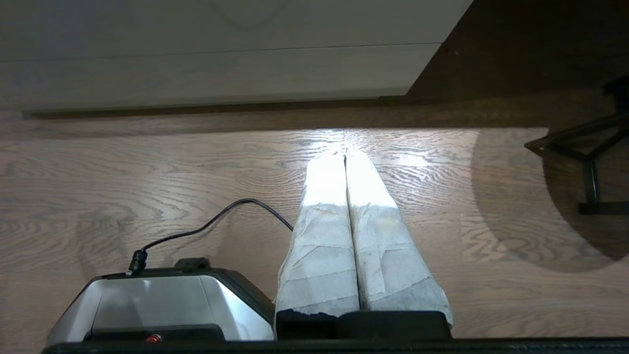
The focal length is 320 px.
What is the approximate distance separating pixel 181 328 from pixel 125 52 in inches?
19.96

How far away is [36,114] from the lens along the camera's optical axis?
899mm

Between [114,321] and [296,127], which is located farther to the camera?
[296,127]

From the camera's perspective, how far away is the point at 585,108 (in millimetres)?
849

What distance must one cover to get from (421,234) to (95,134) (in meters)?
0.946

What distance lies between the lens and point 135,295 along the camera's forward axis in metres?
0.587

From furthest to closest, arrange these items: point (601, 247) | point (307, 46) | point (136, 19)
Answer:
point (601, 247), point (307, 46), point (136, 19)

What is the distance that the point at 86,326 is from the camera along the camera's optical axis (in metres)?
0.585

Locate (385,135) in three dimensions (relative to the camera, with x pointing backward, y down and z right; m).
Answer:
(-0.859, -0.116, 0.189)

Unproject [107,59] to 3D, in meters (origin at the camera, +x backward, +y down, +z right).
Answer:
(-0.574, -0.219, -0.384)

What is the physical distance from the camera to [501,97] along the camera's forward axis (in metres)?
0.860

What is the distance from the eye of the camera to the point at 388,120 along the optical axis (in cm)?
86.4

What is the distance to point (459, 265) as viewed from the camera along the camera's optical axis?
2.666ft

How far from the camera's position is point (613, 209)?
0.767 meters

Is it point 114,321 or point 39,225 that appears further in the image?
point 39,225

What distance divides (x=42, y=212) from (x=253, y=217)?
1.954ft

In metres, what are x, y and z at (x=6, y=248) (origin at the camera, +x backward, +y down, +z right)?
(-0.860, 0.192, -0.855)

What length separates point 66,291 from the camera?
0.842 meters

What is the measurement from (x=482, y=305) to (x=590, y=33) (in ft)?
2.655

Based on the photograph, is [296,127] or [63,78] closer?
[63,78]

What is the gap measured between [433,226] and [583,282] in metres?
0.402

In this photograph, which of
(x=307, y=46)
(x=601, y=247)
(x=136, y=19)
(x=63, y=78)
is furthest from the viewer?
(x=601, y=247)

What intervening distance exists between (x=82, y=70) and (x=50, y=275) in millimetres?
597
